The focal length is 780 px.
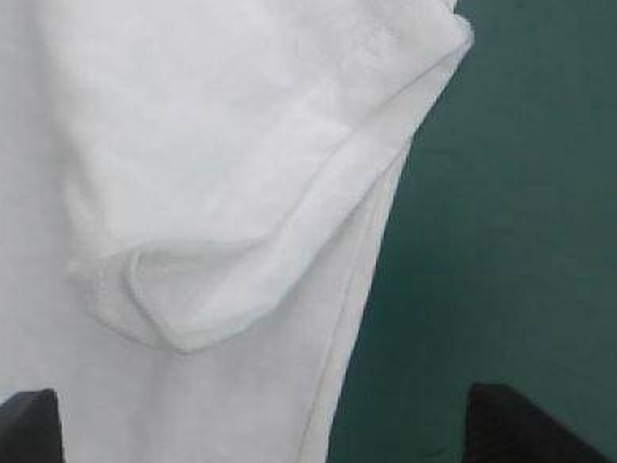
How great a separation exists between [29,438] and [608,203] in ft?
0.71

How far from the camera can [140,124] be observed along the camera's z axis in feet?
0.88

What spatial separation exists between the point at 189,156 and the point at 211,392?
83mm

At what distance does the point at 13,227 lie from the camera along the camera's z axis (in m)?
0.28

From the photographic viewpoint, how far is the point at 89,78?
27.0cm

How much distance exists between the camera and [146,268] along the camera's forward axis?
274 mm

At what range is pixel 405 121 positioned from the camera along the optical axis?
26.1cm

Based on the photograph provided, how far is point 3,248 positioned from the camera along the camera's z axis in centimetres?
28.0

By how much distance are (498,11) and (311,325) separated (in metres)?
0.12

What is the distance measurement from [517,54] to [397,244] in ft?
0.24

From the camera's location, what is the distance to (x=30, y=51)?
274mm

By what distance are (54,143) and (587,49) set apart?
0.603 feet

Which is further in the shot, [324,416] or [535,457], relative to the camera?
[324,416]

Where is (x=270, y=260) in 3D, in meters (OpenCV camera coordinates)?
(-0.013, 0.010, 0.259)

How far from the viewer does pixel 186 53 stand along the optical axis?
10.55 inches

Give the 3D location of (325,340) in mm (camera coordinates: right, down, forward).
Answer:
(6, 36, 257)

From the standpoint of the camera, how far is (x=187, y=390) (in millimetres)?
274

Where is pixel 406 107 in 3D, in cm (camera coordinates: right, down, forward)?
(3.2, -4.1, 26.0)

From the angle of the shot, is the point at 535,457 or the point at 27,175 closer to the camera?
the point at 535,457

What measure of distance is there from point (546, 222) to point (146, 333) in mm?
142
